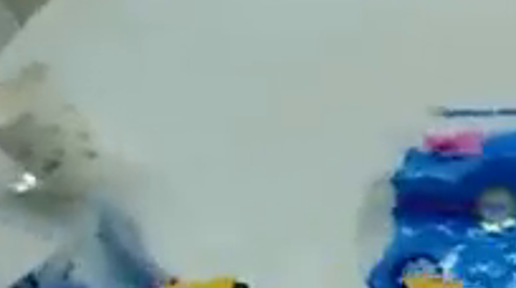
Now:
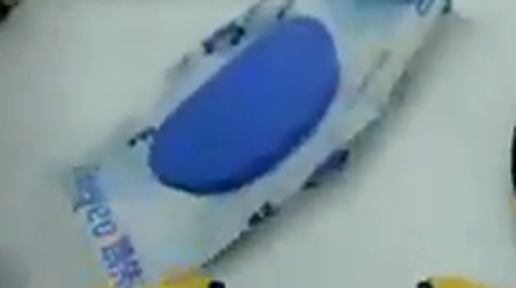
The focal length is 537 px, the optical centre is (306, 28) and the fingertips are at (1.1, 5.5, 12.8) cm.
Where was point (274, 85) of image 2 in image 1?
out of view
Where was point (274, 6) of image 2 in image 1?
[60, 266]
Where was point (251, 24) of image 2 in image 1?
[44, 278]
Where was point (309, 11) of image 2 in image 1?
[86, 278]
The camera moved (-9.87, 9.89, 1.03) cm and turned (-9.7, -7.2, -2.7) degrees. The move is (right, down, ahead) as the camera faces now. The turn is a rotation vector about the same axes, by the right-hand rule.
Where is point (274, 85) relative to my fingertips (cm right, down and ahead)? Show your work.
Match in image 1: out of view, so can't triangulate
Estimated depth ≈ 25.4 cm
Right of the camera = (x - centre x) × depth / focal length = (274 - 306) × 25.4 / 537 = -1.5 cm
Down from the camera = (y - centre y) × depth / focal length = (85 - 28) × 25.4 / 537 = 2.7 cm
From the fingertips = (right, down, depth) - fingertips = (-1.5, 2.7, 25.4) - (1.1, 5.5, 12.8) = (-2.6, -2.8, 12.6) cm
Between the fingers? no
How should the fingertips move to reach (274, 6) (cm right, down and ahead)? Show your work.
Match in image 1: (60, 266)
Lens distortion: too large to triangulate
Estimated depth ≈ 30.1 cm
Right of the camera = (x - centre x) × depth / focal length = (274 - 306) × 30.1 / 537 = -1.8 cm
Down from the camera = (y - centre y) × depth / focal length = (6 - 28) × 30.1 / 537 = -1.2 cm
From the fingertips = (right, down, depth) - fingertips = (-1.8, -1.2, 30.1) - (1.1, 5.5, 12.8) = (-2.9, -6.7, 17.3) cm
Between the fingers? no
